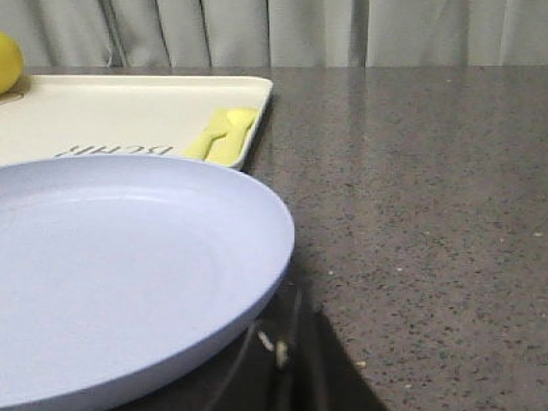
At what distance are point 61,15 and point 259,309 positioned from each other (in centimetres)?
62.2

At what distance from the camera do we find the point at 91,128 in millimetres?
544

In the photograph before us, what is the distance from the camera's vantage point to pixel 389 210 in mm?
389

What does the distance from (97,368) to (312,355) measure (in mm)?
186

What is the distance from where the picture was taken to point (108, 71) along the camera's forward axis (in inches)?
29.61

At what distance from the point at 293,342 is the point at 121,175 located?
30.9cm

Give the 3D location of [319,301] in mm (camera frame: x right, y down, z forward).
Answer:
(21, 45, 302)

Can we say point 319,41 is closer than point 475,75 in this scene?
No

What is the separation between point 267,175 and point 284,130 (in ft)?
0.334

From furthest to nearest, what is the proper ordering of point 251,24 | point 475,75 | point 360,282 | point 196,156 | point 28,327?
point 251,24, point 475,75, point 196,156, point 360,282, point 28,327

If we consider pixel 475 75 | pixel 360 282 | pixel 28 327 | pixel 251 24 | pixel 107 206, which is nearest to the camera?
pixel 28 327

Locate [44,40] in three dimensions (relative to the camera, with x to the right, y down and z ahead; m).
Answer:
(-0.276, -0.199, 0.779)

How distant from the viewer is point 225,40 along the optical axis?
75.5 centimetres

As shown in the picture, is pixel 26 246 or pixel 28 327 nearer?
pixel 28 327

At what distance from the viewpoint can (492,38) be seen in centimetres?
71.2

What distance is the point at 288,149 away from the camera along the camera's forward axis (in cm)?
49.5

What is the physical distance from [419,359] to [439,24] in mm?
539

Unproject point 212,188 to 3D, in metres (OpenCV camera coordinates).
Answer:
(-0.035, -0.010, 0.371)

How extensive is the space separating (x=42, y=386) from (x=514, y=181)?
312mm

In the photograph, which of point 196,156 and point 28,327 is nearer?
point 28,327

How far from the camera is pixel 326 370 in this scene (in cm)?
9.2

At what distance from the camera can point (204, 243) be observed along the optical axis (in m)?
0.352

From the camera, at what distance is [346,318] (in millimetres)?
288
